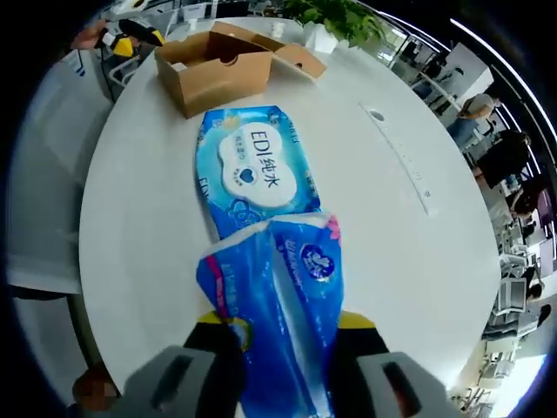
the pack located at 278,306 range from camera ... 7 cm
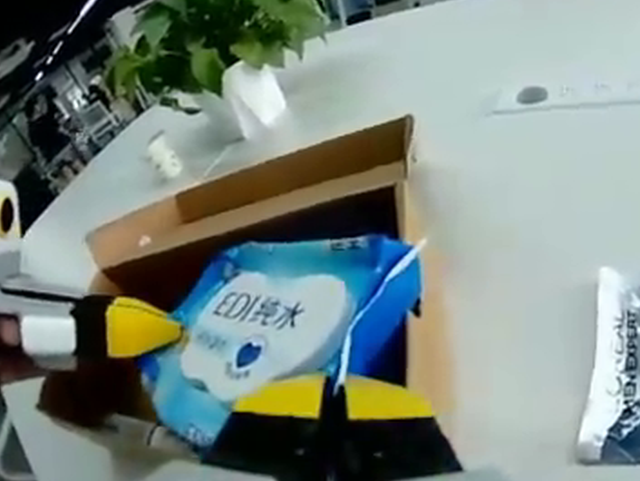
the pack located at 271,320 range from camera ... 16 cm
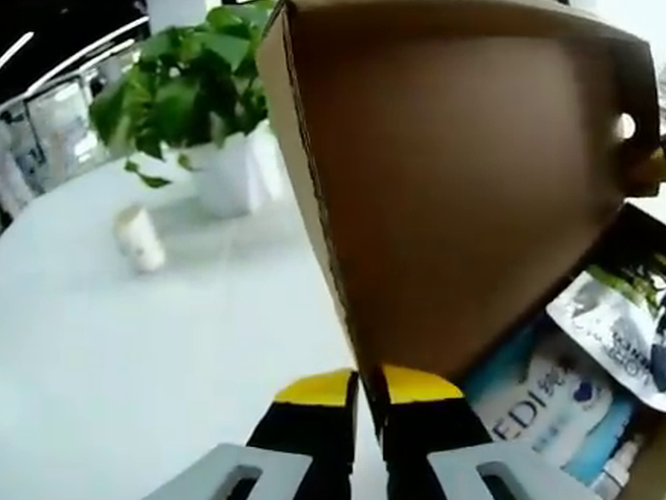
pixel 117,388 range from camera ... 27 cm
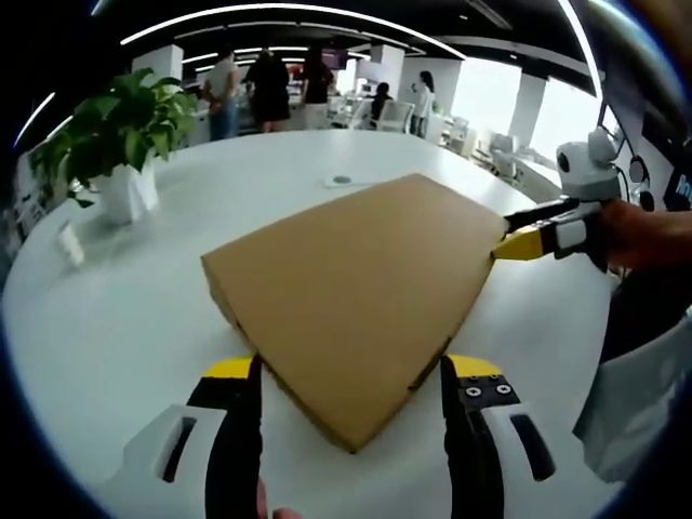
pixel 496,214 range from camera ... 25 cm
